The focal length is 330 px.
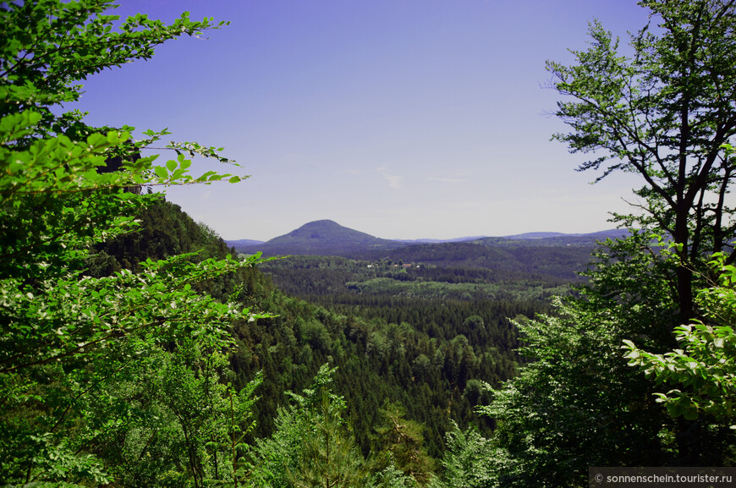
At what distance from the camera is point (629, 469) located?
6.84 m

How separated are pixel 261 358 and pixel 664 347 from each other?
72499 millimetres

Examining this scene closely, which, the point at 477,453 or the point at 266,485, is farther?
the point at 477,453

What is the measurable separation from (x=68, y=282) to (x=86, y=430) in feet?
21.4

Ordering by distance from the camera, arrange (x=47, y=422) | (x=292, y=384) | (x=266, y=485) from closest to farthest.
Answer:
(x=47, y=422), (x=266, y=485), (x=292, y=384)

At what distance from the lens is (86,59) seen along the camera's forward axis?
315 centimetres

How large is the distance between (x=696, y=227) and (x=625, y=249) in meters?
1.63

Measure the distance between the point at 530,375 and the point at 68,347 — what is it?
37.7 ft

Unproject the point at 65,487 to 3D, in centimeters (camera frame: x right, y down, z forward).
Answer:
(-456, 367, 501)

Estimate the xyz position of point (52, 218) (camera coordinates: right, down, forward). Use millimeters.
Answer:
(-2460, -198, 2590)

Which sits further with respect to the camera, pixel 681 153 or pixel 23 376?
pixel 681 153

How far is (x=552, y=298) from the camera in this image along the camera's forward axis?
11.5m

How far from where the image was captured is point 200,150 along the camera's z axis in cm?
319

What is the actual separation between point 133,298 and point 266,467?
27.2 ft

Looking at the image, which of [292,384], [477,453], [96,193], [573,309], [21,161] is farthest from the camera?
[292,384]

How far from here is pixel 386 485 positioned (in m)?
7.68

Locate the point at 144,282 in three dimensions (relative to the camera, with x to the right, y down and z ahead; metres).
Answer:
(-2.22, 0.39, 3.30)

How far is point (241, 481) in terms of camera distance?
11.0 meters

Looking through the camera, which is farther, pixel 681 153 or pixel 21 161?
pixel 681 153

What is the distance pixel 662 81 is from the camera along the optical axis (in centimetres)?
848

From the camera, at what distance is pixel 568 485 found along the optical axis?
809 centimetres

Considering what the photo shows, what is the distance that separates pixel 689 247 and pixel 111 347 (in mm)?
13553

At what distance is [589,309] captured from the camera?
9.79 meters
